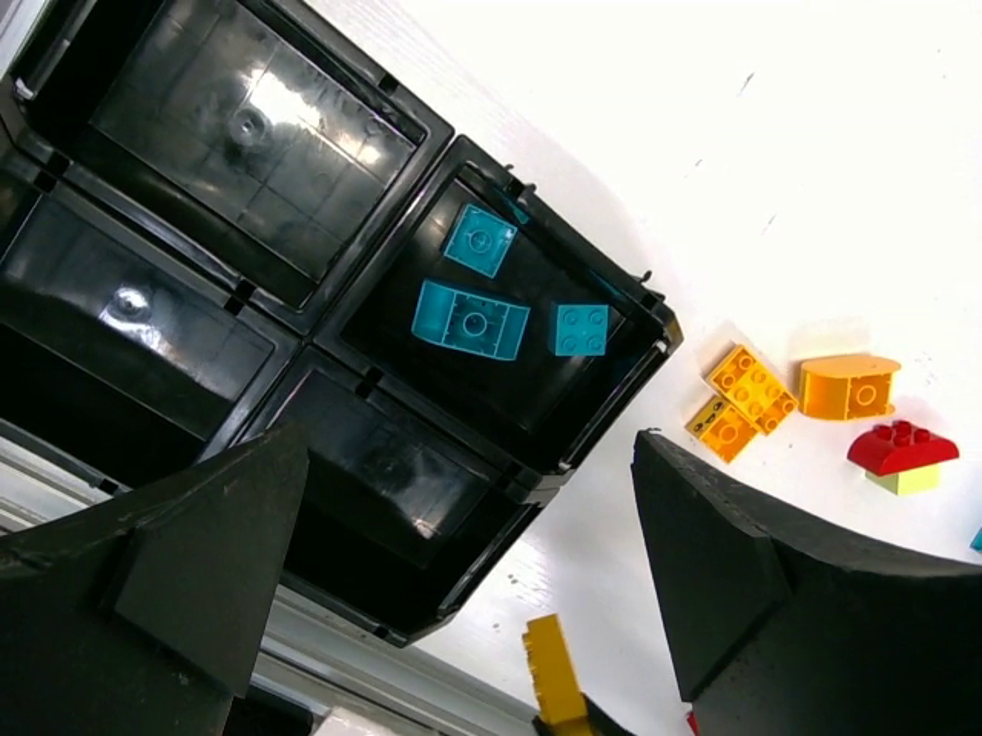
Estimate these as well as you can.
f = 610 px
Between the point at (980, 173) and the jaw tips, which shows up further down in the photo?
The jaw tips
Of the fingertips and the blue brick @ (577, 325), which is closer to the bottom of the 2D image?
The fingertips
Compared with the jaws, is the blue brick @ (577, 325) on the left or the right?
right
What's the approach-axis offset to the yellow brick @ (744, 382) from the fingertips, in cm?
16.6
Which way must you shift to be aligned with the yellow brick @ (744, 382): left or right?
right
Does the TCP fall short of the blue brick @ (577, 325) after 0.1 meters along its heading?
Yep
